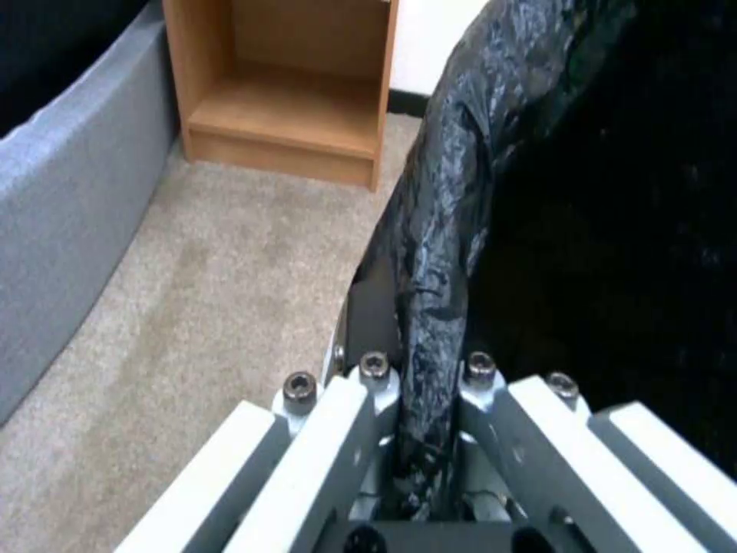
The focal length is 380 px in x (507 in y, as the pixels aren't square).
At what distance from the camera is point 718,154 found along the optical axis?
150mm

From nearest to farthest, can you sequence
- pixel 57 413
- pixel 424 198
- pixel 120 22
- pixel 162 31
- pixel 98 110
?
pixel 424 198, pixel 57 413, pixel 98 110, pixel 120 22, pixel 162 31

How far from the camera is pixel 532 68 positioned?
10.7cm

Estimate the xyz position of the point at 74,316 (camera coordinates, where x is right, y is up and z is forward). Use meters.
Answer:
(-0.381, -0.039, 0.482)

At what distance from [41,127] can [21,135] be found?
0.074 feet

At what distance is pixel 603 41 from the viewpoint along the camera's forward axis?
114 mm

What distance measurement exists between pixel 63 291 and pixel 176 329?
0.437 feet

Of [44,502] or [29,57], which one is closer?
[44,502]

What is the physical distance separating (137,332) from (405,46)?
30.41 inches

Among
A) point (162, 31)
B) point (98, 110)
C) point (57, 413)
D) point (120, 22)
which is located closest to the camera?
point (57, 413)

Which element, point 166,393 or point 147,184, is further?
point 147,184

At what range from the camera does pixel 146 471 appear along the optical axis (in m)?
0.40

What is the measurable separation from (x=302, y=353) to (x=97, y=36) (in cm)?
46.8

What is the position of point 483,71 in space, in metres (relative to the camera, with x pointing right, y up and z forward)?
(0.032, 0.043, 0.104)

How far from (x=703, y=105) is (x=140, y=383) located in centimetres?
54.2

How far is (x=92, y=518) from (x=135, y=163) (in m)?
0.41

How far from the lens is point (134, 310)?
52.6cm

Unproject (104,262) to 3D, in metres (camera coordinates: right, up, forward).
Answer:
(-0.378, 0.015, 0.535)

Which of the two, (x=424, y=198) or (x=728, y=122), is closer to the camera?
(x=424, y=198)

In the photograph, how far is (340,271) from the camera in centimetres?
62.7

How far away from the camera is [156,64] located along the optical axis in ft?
2.18

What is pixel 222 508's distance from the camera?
0.219ft

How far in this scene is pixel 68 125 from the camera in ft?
1.50
